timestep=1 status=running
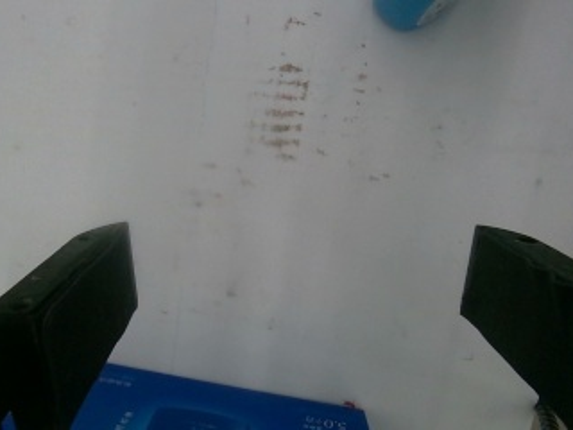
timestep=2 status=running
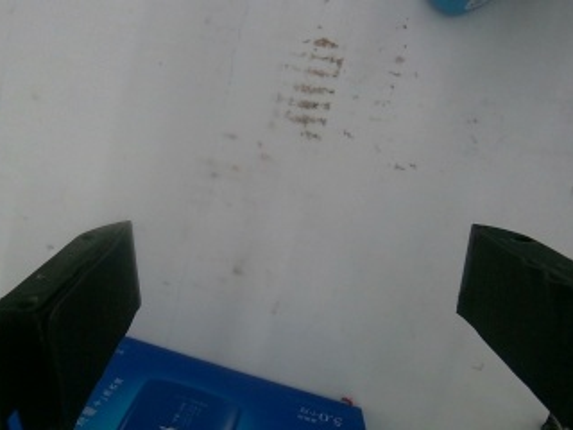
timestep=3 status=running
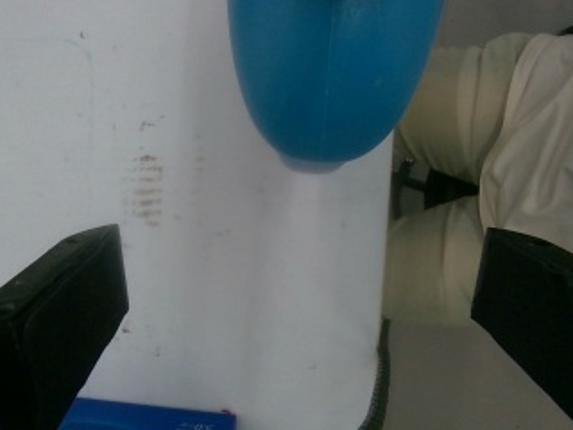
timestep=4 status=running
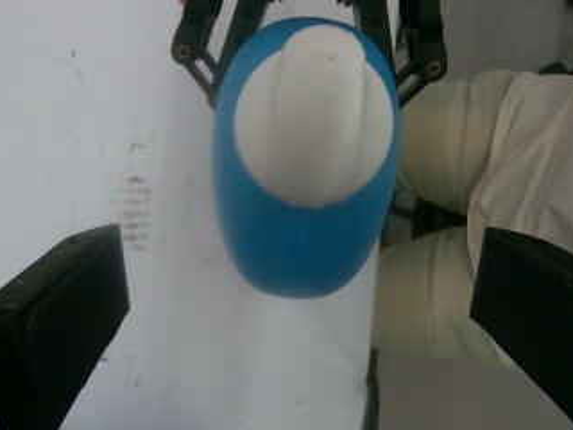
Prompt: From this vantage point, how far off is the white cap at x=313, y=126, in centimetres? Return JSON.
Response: {"result_cm": 7.9}

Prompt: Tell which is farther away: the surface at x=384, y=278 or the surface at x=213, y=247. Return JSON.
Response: {"result": "surface at x=384, y=278"}

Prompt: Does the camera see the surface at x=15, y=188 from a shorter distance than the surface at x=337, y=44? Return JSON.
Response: {"result": false}

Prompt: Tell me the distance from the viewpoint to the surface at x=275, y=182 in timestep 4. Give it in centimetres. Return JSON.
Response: {"result_cm": 8.7}

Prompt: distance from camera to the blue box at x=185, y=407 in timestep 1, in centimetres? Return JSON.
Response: {"result_cm": 27.2}

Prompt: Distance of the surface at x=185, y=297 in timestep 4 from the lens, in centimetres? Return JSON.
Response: {"result_cm": 36.7}

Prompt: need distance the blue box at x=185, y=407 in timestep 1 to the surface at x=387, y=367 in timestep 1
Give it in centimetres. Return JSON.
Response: {"result_cm": 15.5}

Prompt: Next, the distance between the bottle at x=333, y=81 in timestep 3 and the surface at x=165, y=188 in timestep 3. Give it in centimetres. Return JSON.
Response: {"result_cm": 31.9}

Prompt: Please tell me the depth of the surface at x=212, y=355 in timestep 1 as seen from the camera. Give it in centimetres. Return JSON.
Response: {"result_cm": 30.7}

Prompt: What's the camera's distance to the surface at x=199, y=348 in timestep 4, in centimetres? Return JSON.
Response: {"result_cm": 36.7}

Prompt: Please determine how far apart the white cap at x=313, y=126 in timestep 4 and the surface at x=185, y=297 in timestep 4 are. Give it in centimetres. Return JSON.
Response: {"result_cm": 32.1}

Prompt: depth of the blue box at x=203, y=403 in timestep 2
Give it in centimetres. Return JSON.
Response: {"result_cm": 24.7}

